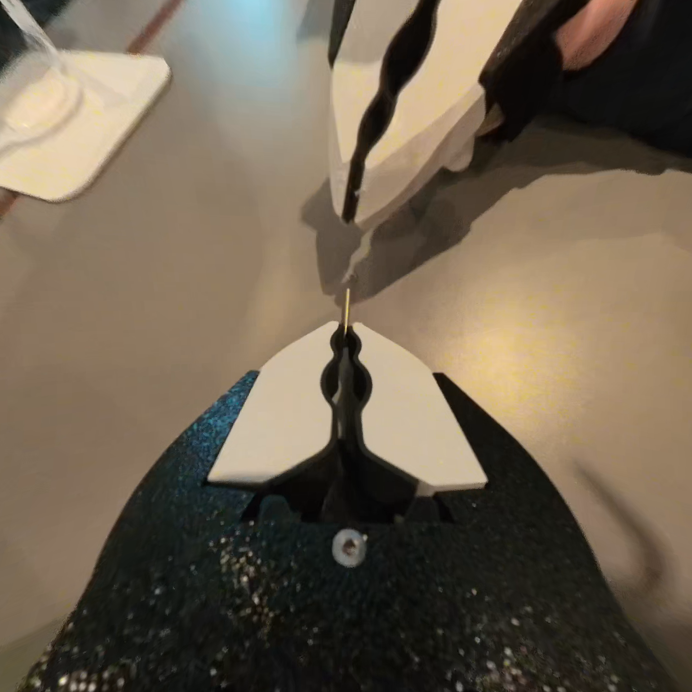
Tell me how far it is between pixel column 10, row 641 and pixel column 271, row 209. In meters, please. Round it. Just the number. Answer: 0.26
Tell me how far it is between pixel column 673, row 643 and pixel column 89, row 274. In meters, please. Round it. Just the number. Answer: 0.35
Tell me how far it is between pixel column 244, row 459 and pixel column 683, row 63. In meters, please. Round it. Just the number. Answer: 0.24
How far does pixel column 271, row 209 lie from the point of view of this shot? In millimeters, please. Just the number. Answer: 197
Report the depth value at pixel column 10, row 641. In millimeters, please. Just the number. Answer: 137
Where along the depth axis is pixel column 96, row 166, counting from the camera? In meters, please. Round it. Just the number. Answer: 0.24
